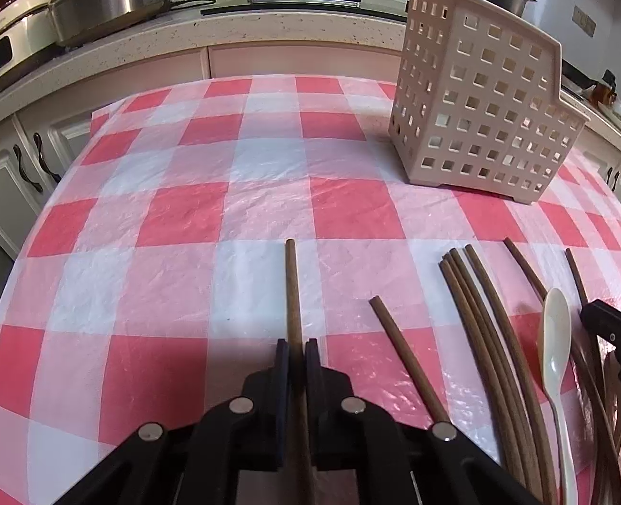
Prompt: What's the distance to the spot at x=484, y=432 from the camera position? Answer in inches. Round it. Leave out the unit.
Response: 4

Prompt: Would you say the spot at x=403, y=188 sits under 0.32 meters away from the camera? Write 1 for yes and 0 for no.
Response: 1

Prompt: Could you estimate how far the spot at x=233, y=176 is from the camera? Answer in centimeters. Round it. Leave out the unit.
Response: 20

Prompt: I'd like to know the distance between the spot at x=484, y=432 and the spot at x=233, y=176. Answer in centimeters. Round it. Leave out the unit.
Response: 22

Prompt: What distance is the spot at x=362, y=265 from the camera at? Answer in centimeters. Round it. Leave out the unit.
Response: 16

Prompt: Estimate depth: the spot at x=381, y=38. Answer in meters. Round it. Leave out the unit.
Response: 0.30

